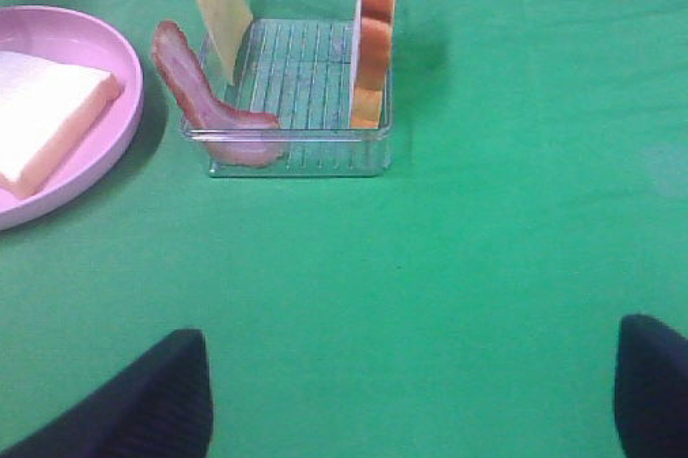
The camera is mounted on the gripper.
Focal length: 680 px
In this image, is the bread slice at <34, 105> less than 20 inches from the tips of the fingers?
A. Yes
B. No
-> A. Yes
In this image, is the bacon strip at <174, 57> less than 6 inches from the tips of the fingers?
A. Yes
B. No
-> B. No
